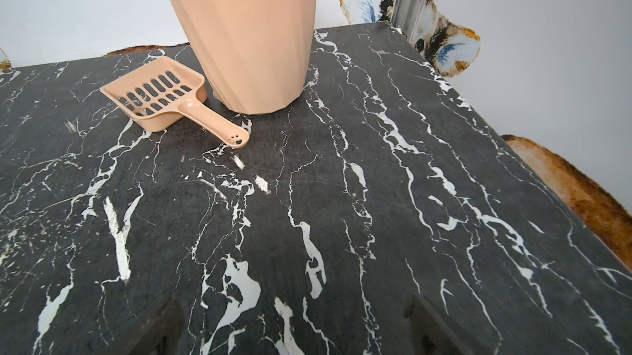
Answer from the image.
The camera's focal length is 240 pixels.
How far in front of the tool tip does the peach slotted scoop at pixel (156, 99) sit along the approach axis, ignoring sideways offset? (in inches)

Roughly 8.7 in.

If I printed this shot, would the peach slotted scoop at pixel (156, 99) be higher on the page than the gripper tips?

Yes.

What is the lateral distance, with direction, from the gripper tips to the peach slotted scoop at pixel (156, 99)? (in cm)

16.5 cm left.

